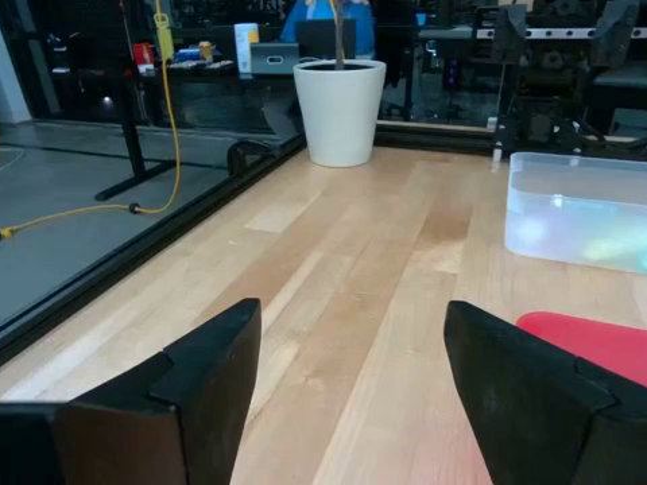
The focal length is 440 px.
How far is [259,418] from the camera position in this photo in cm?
26.5

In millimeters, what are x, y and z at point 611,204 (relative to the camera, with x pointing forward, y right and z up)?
(371, 244, 33)

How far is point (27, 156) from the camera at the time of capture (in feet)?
10.780

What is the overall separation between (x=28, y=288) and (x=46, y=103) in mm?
2816

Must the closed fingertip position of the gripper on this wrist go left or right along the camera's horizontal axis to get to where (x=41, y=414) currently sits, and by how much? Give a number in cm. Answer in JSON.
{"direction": "left", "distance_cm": 3.1}

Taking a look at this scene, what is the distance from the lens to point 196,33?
2.199 m

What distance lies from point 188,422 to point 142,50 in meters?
2.492

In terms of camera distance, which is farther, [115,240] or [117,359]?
[115,240]

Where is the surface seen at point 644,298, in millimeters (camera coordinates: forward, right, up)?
(366, 269, -47)

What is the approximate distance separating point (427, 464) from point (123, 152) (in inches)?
140.20

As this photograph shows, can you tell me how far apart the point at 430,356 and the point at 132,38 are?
2.468 meters

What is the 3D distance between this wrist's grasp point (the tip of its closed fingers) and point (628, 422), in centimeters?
6.3

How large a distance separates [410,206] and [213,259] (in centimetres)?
24.6

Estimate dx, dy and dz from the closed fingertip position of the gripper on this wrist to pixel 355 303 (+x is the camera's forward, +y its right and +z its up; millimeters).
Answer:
(255, 18, -31)

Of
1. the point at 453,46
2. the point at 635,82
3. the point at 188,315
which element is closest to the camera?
the point at 188,315

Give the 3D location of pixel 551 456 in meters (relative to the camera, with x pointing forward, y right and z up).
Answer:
(0.066, 0.035, -0.032)

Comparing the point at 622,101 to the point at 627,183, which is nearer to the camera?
the point at 627,183

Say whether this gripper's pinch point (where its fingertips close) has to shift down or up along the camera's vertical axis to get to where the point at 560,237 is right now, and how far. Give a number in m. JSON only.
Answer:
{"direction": "up", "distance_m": 0.025}

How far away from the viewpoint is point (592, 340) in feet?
0.787

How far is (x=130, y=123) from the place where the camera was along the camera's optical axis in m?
2.515

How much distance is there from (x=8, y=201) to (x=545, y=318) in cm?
305.3

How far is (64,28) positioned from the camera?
225.7 cm

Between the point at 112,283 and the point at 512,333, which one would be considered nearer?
the point at 512,333

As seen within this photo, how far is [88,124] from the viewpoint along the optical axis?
403.3 cm

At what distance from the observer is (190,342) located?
0.078 m

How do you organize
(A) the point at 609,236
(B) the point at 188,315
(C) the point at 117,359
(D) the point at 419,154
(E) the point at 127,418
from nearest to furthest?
(E) the point at 127,418
(C) the point at 117,359
(B) the point at 188,315
(A) the point at 609,236
(D) the point at 419,154

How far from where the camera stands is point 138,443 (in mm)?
49
